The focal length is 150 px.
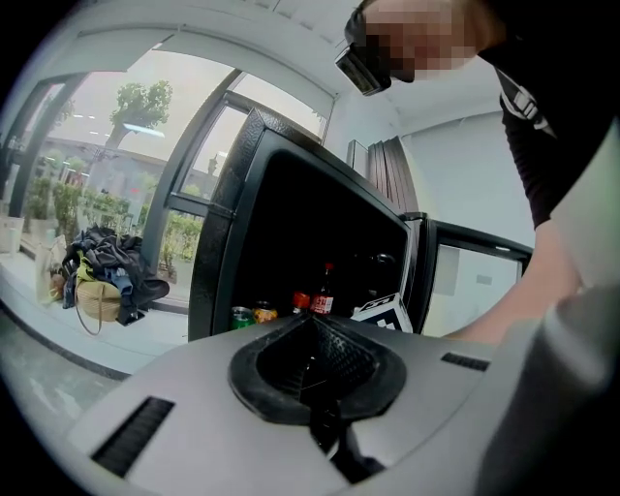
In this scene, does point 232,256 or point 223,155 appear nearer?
point 232,256

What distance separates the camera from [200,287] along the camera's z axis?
0.10m

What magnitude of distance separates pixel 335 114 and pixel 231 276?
1537 millimetres

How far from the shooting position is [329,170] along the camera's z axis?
0.16 metres

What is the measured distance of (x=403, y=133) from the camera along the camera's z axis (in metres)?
1.39

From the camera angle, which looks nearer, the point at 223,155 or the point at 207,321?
the point at 207,321

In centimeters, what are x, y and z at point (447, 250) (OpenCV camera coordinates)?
(29.3, 1.1, 24.7)

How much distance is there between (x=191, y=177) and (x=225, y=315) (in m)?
0.97

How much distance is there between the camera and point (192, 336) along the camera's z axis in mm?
99

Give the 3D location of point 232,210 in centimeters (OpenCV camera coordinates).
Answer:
(-6.2, -2.8, 10.8)

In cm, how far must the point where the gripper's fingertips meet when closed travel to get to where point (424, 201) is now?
90.0

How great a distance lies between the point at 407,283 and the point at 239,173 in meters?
0.34

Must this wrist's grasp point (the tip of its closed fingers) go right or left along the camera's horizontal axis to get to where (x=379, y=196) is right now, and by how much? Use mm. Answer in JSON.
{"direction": "right", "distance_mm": 101}

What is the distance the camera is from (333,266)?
0.36m

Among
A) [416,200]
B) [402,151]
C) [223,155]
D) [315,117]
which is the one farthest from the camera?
[315,117]

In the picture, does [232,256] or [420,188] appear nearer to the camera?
[232,256]

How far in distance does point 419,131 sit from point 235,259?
233.5 cm

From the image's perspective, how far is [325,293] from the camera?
35.0cm

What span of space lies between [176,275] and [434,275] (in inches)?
45.82

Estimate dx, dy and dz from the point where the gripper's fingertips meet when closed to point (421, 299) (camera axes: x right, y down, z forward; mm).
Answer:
(207, 52, 124)

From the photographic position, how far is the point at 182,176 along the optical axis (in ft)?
2.08

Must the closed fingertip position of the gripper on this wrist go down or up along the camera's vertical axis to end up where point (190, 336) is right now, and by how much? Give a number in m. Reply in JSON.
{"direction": "down", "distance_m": 0.030}

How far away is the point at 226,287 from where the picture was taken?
110 millimetres

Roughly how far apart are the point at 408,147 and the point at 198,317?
226.5 centimetres

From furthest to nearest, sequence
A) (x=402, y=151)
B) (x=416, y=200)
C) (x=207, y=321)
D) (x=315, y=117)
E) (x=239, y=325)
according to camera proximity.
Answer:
(x=315, y=117), (x=402, y=151), (x=416, y=200), (x=239, y=325), (x=207, y=321)

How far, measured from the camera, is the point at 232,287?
0.11 m

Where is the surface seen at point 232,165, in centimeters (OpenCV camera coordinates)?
(-6.5, -6.7, 10.5)
